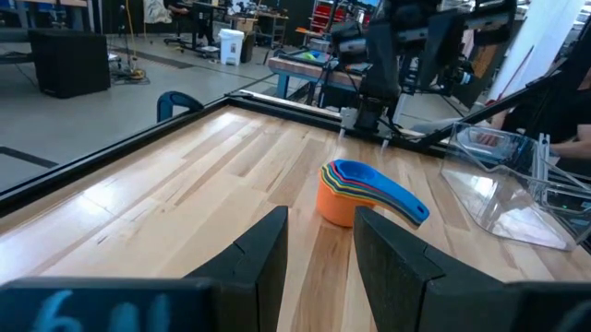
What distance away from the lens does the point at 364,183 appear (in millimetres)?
380

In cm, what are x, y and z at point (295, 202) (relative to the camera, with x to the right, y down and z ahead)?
(-0.2, 5.0, 44.1)

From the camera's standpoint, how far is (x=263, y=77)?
471.5 cm

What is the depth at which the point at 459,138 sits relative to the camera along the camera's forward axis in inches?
27.08

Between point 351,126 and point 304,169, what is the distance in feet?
0.860

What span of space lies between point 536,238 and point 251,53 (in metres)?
5.272

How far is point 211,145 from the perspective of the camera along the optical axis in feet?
1.843

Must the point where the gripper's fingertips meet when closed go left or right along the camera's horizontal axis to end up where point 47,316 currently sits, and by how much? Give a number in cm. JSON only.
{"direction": "left", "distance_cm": 4.1}

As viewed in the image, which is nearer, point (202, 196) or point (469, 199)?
point (202, 196)

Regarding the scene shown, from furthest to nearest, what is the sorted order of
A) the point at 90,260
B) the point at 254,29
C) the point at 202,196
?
the point at 254,29 → the point at 202,196 → the point at 90,260

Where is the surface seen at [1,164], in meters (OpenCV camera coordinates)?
(-1.838, -0.025, 1.837)

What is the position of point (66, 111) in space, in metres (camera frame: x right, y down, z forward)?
(-2.100, -0.524, 2.692)

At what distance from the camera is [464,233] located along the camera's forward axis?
0.443 meters

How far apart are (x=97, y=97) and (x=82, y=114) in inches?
21.57

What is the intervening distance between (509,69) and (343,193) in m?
4.469

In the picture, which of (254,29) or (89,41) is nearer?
(89,41)

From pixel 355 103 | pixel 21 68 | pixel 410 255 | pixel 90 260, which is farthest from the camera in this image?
pixel 21 68

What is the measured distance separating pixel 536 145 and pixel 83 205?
0.832 meters

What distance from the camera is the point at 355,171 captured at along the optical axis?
40.8 centimetres

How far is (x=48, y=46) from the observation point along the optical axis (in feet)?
8.840

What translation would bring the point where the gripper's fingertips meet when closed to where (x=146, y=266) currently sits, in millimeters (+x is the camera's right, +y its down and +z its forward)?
(-159, 77, 184)

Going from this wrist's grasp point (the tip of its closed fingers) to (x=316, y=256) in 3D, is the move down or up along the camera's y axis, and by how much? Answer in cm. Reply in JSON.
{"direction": "down", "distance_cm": 8.3}

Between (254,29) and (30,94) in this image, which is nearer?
(30,94)

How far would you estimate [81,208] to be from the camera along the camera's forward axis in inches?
13.72

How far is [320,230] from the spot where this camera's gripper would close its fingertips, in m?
0.290

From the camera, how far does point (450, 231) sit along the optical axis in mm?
444

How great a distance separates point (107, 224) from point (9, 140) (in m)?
2.540
